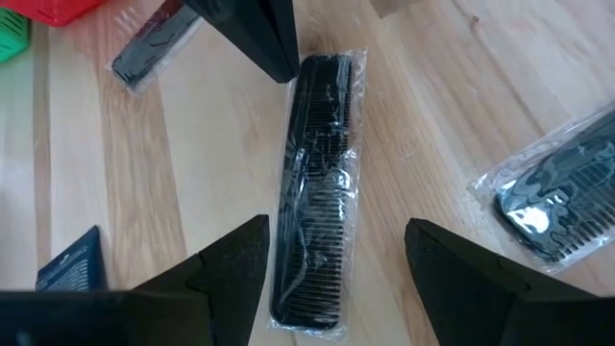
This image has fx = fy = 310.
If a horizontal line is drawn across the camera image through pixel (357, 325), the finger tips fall above it.
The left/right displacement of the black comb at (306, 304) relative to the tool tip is 0.01 m to the left.
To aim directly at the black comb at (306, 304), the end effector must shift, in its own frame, down.
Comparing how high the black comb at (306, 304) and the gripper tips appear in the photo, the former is lower.
